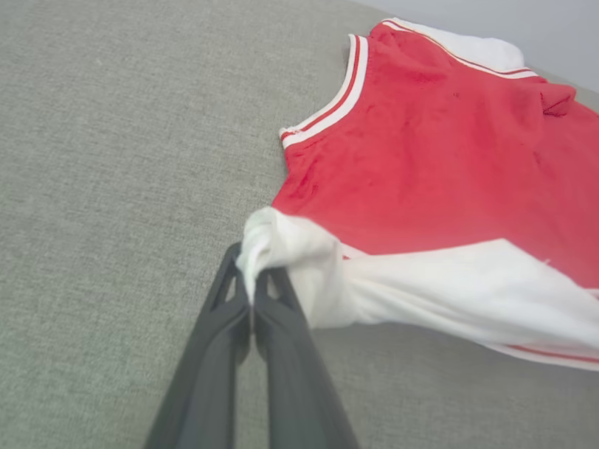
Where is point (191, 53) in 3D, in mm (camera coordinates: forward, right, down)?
(258, -79, -126)

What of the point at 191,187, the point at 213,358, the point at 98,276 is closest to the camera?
the point at 213,358

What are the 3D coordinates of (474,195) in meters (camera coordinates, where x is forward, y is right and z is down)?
(0.248, 0.115, -0.020)

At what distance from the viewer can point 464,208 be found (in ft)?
0.783

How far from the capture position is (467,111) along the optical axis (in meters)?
0.297

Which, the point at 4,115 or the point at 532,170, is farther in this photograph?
the point at 532,170

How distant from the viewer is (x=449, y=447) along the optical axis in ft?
0.570

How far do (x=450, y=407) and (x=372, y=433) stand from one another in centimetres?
4.4

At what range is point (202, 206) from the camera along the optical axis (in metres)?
0.192

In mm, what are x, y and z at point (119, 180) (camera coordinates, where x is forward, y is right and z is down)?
(187, -97, -24)

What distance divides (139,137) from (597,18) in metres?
0.708

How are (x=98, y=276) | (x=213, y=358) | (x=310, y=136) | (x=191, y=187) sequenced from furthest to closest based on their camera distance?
(x=310, y=136)
(x=191, y=187)
(x=98, y=276)
(x=213, y=358)

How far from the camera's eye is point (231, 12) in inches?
12.18

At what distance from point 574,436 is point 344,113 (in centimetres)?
23.0

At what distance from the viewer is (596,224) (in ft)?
0.914

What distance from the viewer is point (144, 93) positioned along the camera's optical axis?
22.4 centimetres

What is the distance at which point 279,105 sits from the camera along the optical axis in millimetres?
250

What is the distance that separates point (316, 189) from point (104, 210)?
11.7cm

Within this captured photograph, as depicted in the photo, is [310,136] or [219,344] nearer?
[219,344]

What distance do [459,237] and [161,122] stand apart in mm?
192

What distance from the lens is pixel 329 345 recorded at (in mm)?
177

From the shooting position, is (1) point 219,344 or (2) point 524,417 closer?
(1) point 219,344

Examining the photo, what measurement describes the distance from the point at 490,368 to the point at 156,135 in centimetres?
22.6
